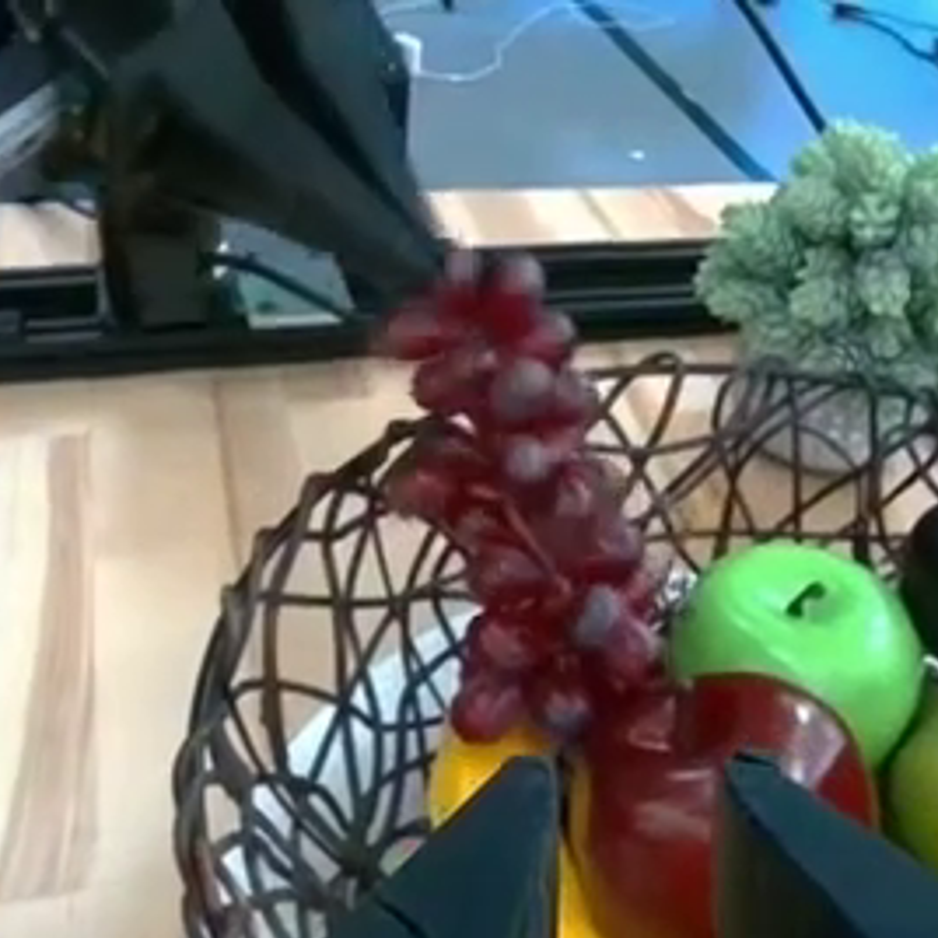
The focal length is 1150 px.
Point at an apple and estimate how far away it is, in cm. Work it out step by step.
Location: (652, 754)
Endpoints: (597, 923), (807, 694)
Apparent span = √((807 - 597)² + (923 - 694)²) = 311 px
Actual span ≈ 7.6 cm
Distance = focal length × actual span / apparent span = 1150 × 7.6 / 311 = 28.1 cm
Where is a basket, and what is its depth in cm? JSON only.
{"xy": [320, 810], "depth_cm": 32.7}
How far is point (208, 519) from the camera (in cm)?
46.3
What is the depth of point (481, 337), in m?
0.262
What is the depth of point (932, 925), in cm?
7.1
